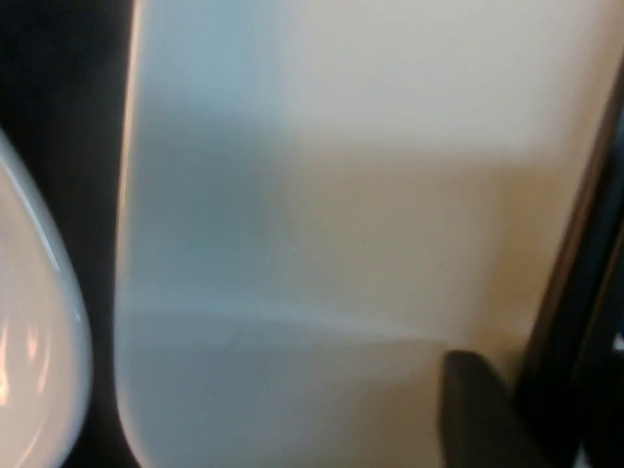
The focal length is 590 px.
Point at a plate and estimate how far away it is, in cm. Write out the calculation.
Position in the image: (318, 194)
Edges: (119, 234), (560, 234)
Size in pixels = 560 − 119 = 441 px
Actual size ≈ 8.1 cm
Depth = focal length × actual size / size in pixels = 590 × 8.1 / 441 = 10.8 cm
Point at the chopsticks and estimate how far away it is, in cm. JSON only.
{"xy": [620, 163], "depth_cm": 9.8}
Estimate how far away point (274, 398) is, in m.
0.119
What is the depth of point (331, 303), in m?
0.117
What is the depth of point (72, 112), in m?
0.126
